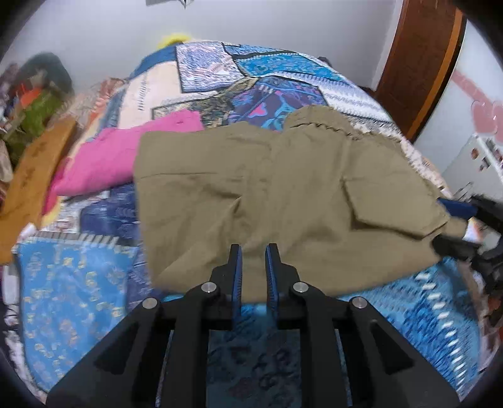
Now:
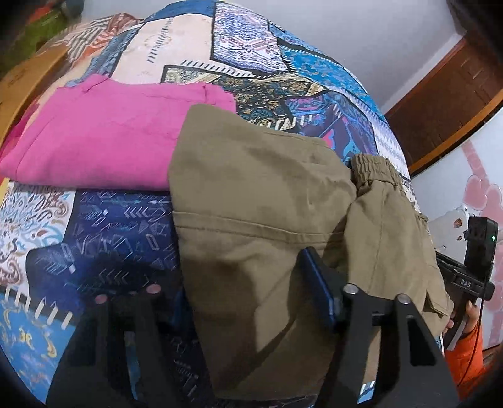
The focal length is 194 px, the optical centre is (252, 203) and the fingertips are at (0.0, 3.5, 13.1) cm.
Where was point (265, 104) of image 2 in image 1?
[219, 108]
